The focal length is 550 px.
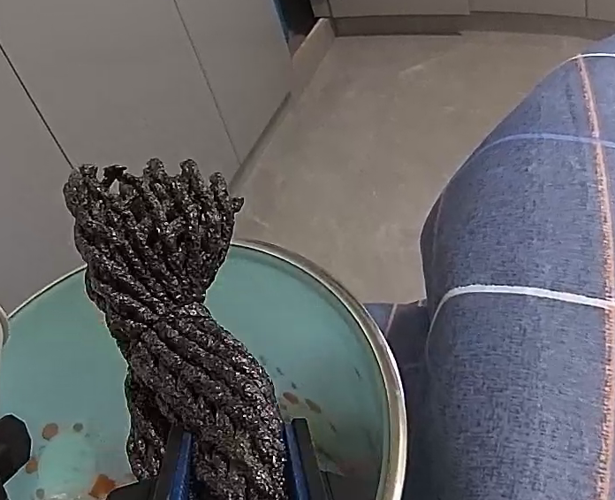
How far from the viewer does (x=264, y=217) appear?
3.927 ft

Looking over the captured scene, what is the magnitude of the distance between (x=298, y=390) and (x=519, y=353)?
174 mm

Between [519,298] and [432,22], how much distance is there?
169.2 centimetres

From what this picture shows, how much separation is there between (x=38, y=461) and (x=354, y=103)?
1334mm

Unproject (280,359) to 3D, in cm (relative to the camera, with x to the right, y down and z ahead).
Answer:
(-1.4, 6.0, 29.7)

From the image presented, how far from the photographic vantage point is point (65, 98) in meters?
0.72

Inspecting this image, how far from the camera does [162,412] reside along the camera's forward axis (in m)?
0.11

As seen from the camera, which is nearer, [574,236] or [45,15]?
[574,236]

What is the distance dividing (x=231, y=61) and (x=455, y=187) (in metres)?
1.01

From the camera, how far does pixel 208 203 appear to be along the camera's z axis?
14.5 centimetres

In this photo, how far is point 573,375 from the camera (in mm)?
150

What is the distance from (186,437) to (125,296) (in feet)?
0.14

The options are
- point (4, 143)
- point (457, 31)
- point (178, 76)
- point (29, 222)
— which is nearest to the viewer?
point (4, 143)

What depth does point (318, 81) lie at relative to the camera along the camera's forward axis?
5.238ft

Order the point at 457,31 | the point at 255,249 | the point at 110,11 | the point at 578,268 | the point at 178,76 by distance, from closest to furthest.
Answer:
the point at 578,268
the point at 255,249
the point at 110,11
the point at 178,76
the point at 457,31

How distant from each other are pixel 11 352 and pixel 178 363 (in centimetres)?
18.8

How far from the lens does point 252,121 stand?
49.97 inches

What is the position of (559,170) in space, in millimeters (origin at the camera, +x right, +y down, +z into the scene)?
(108, -35, 215)

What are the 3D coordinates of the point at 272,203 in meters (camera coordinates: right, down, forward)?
(-0.077, -0.104, 1.226)

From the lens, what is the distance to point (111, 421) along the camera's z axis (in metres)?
0.31

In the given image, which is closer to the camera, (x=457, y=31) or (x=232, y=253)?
(x=232, y=253)

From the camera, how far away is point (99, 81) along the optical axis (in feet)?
2.56
